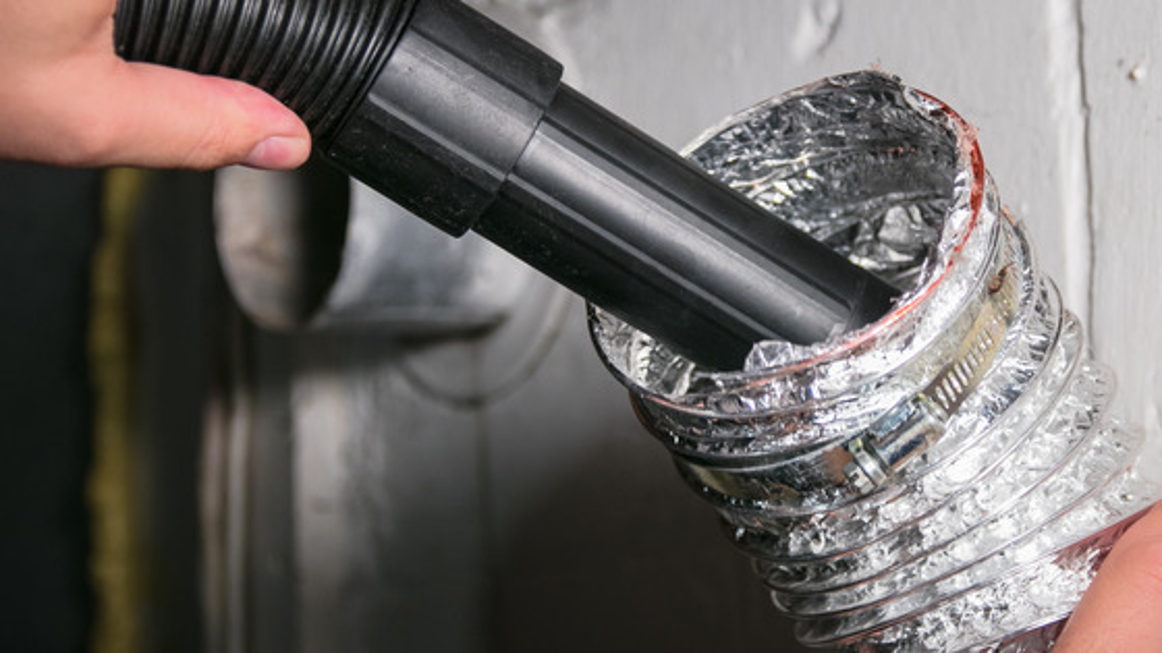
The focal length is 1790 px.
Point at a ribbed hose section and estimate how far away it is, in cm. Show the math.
Pixel: (268, 27)
Edges: (115, 11), (393, 42)
Size in pixels = √((393 − 115)² + (42 − 11)²) = 280 px
Physical size ≈ 8.3 cm
Distance = focal length × physical size / size in pixels = 1790 × 8.3 / 280 = 53.1 cm
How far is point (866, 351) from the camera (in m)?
0.56
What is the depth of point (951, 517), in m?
0.59
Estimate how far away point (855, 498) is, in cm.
58.4
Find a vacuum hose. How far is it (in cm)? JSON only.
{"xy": [501, 152], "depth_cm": 55.0}
